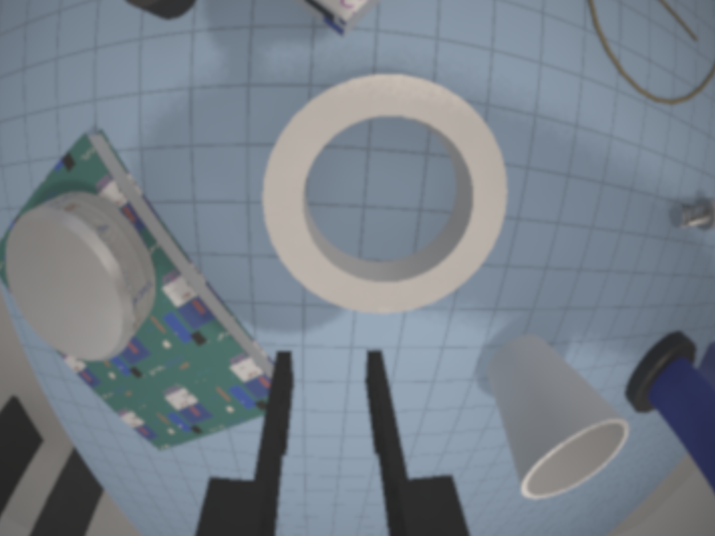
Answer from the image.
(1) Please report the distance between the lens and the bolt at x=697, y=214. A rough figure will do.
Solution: Approximately 17 centimetres.
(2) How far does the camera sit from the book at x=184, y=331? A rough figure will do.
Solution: Approximately 18 centimetres.
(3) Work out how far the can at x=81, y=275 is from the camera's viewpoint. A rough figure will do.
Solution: Approximately 13 centimetres.
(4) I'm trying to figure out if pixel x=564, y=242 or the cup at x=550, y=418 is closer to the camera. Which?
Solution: The cup at x=550, y=418.
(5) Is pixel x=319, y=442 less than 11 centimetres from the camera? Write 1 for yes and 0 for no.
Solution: 0
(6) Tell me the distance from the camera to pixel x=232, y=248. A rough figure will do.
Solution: Approximately 18 centimetres.
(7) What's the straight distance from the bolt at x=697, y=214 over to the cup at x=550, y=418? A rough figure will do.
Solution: Approximately 18 centimetres.
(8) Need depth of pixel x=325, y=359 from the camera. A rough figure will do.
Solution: Approximately 22 centimetres.
